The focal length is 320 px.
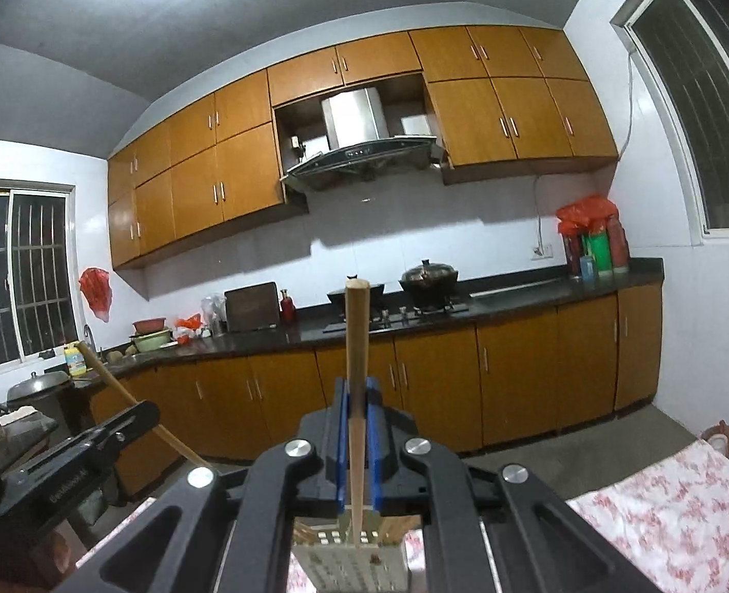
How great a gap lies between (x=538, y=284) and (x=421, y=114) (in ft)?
4.34

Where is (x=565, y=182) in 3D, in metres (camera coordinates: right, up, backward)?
(1.358, 0.786, -1.722)

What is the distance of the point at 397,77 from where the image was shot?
150.2 cm

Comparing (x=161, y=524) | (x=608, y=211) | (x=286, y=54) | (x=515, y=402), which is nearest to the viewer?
(x=161, y=524)

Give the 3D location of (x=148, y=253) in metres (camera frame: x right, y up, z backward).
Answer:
(-1.554, 0.328, -1.874)

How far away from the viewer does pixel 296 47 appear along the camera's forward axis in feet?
5.33

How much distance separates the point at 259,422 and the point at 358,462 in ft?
5.64

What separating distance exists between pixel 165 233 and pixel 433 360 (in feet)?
6.13

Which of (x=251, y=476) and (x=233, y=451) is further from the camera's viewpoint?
(x=233, y=451)

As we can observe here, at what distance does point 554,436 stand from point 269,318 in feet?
6.31

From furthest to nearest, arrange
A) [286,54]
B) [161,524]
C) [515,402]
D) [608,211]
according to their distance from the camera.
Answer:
[286,54] > [608,211] > [515,402] > [161,524]

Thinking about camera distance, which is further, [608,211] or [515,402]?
[608,211]

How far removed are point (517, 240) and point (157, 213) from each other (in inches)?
95.47

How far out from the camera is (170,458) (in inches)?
63.46

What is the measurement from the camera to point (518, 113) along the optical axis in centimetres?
139.7

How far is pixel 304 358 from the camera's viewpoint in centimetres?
150.3

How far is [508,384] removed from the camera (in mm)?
1362

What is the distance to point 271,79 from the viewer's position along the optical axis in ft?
5.21

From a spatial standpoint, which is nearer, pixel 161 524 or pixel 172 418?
pixel 161 524

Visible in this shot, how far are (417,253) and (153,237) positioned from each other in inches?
71.61

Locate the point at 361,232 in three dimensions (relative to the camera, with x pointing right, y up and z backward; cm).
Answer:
(-1.5, 40.5, -198.5)

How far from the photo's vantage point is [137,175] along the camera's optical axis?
182.2cm

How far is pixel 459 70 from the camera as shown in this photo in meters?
1.42
